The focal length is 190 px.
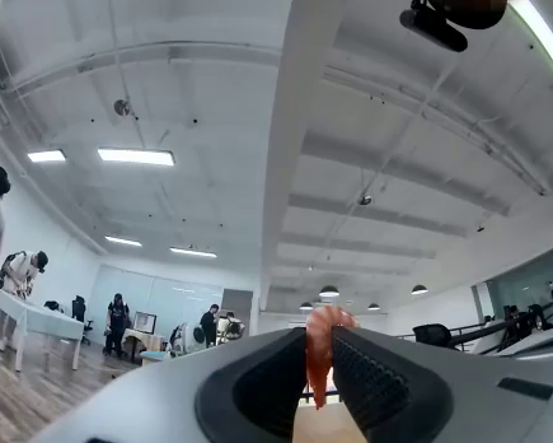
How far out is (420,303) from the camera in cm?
522.9

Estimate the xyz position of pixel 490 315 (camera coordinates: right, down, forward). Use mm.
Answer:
(6653, 2962, 3335)

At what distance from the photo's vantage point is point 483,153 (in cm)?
182.2

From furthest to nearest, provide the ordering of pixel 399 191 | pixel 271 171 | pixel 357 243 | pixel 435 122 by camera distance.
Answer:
pixel 357 243, pixel 399 191, pixel 435 122, pixel 271 171

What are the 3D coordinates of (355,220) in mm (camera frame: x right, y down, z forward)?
(1875, -33, 4334)

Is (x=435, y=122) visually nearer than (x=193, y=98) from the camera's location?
Yes

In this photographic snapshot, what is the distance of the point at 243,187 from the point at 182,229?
9.386 ft

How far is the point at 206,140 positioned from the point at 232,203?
1.601 meters

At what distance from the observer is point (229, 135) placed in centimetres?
291.3

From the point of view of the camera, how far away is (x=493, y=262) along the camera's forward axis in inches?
128.72

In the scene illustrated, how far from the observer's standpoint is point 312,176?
3476 millimetres

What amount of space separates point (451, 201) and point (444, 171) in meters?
1.225

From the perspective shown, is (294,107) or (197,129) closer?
(294,107)

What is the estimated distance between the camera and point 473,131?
5.342 ft

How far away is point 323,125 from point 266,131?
847 mm

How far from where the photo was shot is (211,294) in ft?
18.105

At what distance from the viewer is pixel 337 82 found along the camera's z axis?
5.714 feet

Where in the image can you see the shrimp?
[317,351]
